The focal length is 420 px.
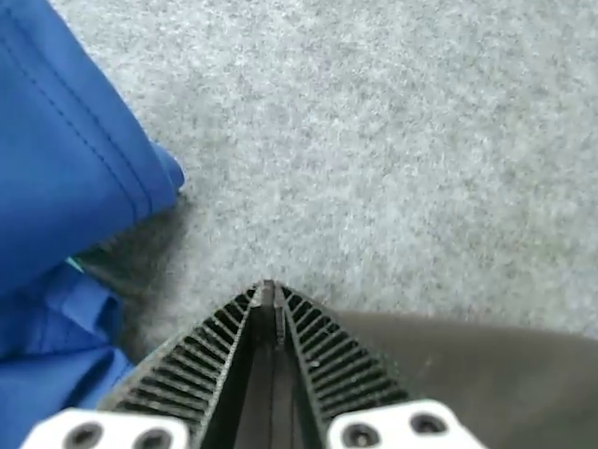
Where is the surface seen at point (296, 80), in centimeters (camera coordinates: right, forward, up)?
(0.3, 17.1, 5.6)

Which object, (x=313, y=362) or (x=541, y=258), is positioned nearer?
(x=313, y=362)

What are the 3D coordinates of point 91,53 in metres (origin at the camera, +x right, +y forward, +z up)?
(-0.079, 0.169, 0.066)

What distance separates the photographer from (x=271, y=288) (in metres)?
0.13

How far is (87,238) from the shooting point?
11.5 cm

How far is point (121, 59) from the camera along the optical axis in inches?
6.66

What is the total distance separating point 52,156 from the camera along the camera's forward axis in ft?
0.34

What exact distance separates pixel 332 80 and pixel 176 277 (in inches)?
3.85

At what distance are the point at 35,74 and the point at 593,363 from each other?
0.18 meters

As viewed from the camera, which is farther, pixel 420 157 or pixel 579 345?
pixel 420 157

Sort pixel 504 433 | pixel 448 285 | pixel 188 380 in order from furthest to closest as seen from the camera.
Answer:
pixel 448 285
pixel 504 433
pixel 188 380

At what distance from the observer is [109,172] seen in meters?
0.12

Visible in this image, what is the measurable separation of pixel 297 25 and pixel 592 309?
0.513 feet

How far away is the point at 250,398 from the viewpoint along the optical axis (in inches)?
4.96

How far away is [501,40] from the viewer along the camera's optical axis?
7.19 inches

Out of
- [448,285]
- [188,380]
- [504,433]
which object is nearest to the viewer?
[188,380]

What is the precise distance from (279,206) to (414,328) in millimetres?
62

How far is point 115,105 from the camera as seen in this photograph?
116 millimetres

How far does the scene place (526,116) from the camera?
0.17 metres

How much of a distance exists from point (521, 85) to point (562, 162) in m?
0.04

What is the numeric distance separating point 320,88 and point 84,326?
4.71 inches

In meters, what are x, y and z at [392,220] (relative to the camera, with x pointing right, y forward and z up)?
(0.038, 0.156, 0.000)

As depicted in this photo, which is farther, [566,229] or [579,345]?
[566,229]
